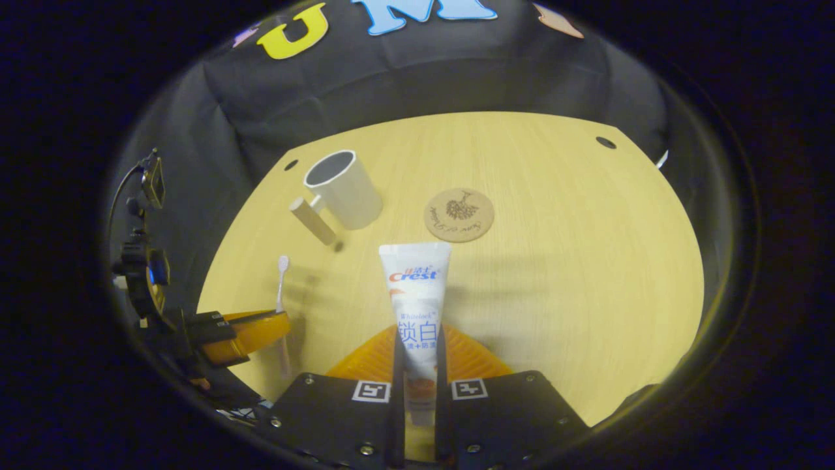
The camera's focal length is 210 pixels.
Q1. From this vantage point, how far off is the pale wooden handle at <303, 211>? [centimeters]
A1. In camera coordinates, the pale wooden handle at <303, 211> has a depth of 18.1 centimeters.

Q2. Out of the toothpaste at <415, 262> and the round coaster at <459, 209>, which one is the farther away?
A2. Depth comparison of the toothpaste at <415, 262> and the round coaster at <459, 209>: the farther is the round coaster.

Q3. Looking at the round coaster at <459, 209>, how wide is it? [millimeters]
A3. The real-world width of the round coaster at <459, 209> is close to 86 millimeters.

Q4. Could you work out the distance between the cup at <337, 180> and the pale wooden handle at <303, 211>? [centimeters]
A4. The segment joining the cup at <337, 180> and the pale wooden handle at <303, 211> has a length of 5.0 centimeters.

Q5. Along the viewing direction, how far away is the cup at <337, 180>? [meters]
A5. The camera is separated from the cup at <337, 180> by 0.196 meters.

